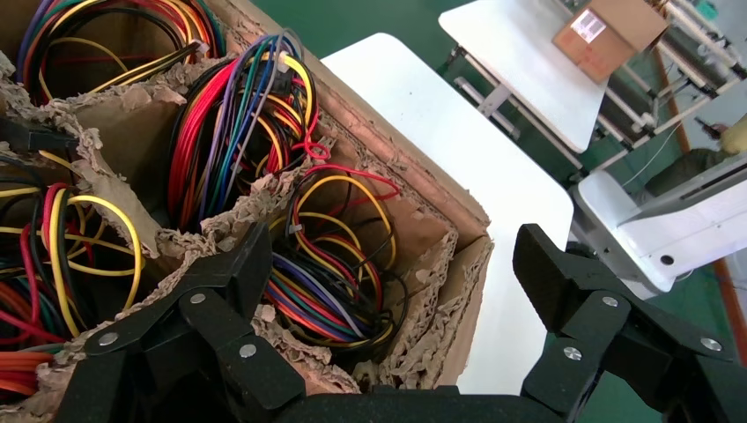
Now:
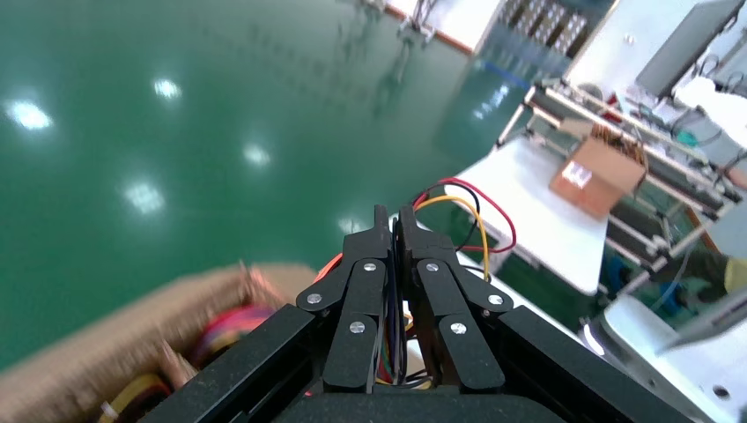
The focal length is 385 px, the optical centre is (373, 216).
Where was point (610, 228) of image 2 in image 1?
[604, 97]
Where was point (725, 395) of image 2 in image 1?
[670, 262]
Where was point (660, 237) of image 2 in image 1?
[649, 114]
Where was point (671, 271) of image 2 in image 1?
[649, 152]
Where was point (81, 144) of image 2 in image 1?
out of view
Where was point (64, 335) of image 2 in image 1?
out of view
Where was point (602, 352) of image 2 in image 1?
[567, 222]
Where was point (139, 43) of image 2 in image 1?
out of view
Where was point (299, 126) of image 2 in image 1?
out of view
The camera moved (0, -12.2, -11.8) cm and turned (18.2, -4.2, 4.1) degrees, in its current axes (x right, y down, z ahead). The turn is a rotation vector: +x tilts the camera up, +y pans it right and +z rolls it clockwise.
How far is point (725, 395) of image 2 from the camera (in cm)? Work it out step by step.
Same point in image 1: (670, 262)
Lens distortion: small
With the camera's turn undone = (670, 262) rotated by (-18.2, 4.2, -4.1) degrees = (756, 376)
Shift in x = 756 - 725 = 31 px
Pixels from centre = 756 - 373 = 383 px
Depth = (focal length * move right - pixels from centre * move ahead) / shift = (385 * 0 - 383 * (-11.8)) / 31 = (0 - (-4519.4)) / 31 = 4519.4 / 31 = 145.8 cm
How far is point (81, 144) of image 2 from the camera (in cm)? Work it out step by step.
Same point in image 1: out of view, so can't triangulate
Depth ~ 175.3 cm
